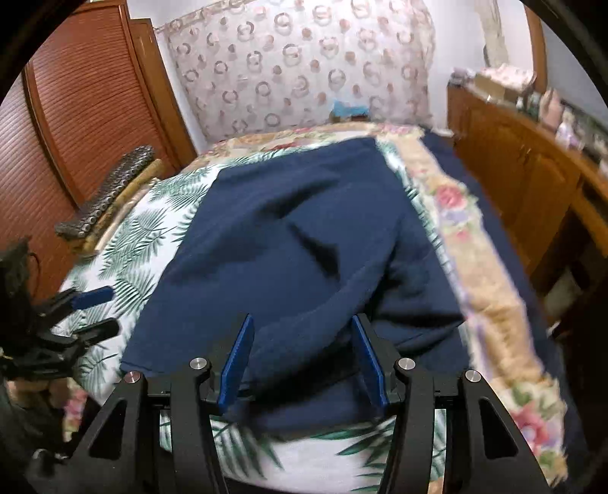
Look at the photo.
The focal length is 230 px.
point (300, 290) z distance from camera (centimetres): 17.5
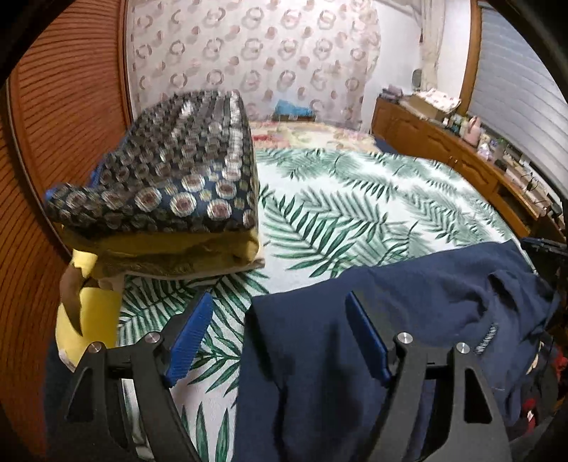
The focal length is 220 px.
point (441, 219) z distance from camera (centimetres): 25.8
